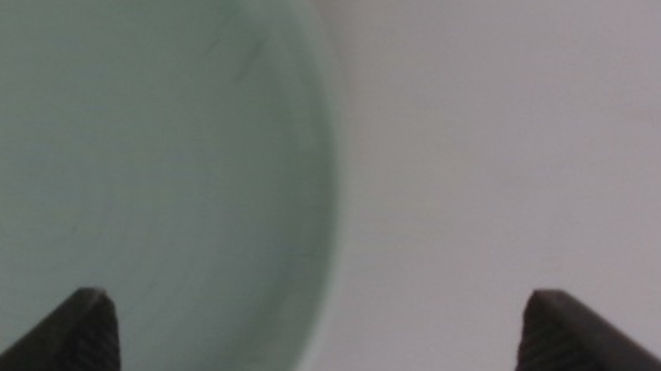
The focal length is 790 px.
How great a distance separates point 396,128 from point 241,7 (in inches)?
2.04

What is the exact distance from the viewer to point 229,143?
0.688 feet

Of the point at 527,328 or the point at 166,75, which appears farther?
the point at 166,75

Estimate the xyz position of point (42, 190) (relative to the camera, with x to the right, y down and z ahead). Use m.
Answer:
(-0.081, 0.002, 0.217)

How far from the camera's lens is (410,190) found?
0.208m

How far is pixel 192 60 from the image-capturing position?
0.679 feet

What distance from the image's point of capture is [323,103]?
7.98 inches

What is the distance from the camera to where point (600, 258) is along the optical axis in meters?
0.204

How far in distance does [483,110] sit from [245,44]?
0.064 meters

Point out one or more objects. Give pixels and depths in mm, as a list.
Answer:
- pale mint green bowl [30, 154]: 216 mm
- table [588, 49]: 199 mm

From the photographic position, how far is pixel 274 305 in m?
0.210

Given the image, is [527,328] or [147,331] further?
[147,331]

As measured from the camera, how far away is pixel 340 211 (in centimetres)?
20.3

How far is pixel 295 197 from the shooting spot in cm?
20.8

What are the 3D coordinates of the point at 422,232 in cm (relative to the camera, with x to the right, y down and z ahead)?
(2.4, 1.2, 20.9)

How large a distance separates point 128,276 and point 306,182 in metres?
0.056
